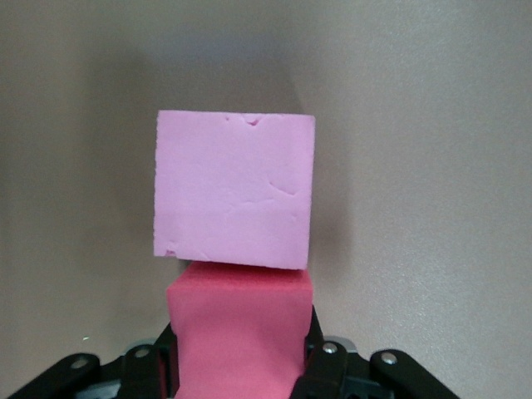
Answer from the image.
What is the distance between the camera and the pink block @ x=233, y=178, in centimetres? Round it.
13 centimetres

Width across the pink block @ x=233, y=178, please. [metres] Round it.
0.06 metres

